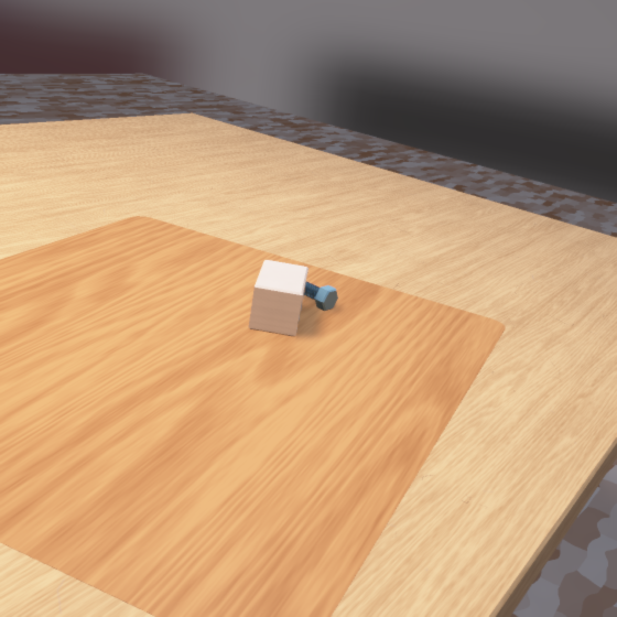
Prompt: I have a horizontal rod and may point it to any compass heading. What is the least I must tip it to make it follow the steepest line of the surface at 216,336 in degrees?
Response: 0 deg

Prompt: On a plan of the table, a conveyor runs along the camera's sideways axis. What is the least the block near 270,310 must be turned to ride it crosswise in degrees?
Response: 0 deg

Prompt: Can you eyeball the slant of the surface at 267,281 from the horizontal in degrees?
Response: 1 deg

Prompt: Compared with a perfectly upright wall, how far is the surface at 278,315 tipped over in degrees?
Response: 0 deg

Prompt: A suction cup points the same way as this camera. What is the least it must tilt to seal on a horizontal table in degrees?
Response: 68 deg

